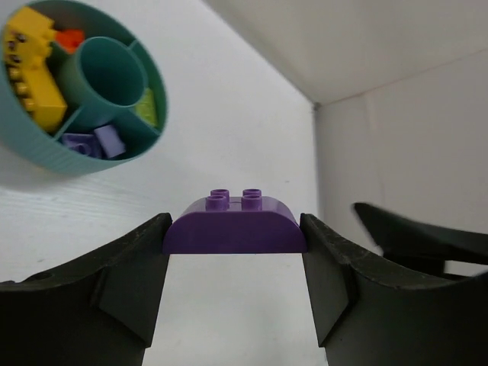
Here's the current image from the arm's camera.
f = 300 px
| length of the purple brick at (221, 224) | 0.052 meters |
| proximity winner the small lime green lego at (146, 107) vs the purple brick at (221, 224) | The purple brick |
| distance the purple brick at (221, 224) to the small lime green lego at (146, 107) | 0.243 meters |
